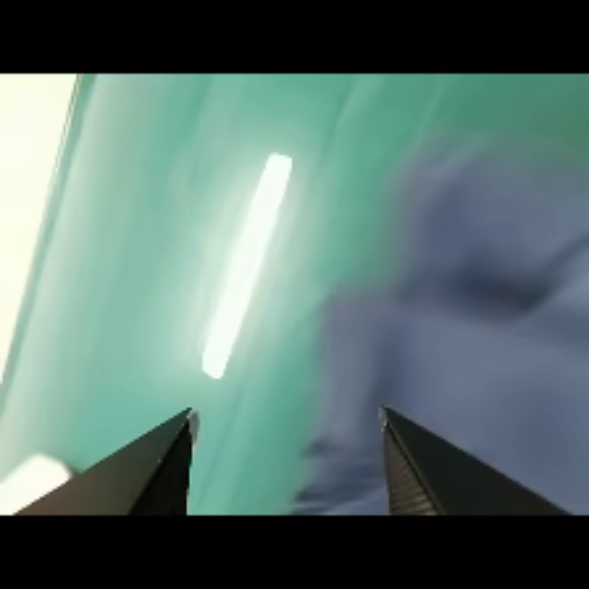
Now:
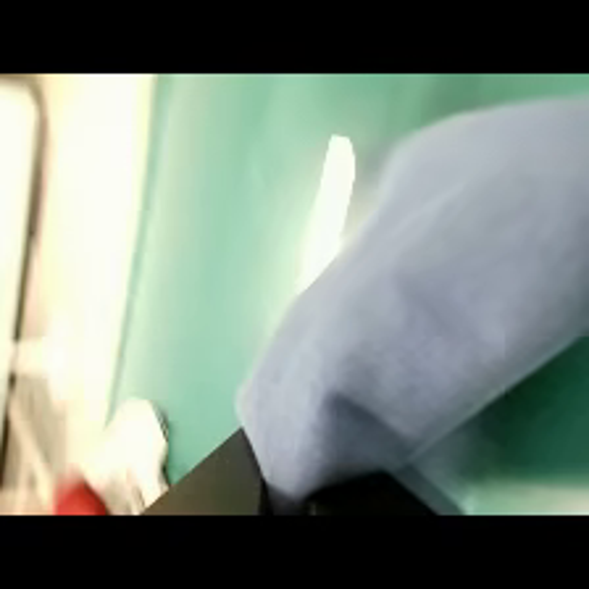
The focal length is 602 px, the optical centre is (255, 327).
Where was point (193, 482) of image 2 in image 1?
on the gripper
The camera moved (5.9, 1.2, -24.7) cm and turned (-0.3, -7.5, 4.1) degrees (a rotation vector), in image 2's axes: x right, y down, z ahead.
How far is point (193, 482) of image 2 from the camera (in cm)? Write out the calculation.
Match in image 1: it moves with the camera, so can't triangulate
Depth ~ 14.0 cm
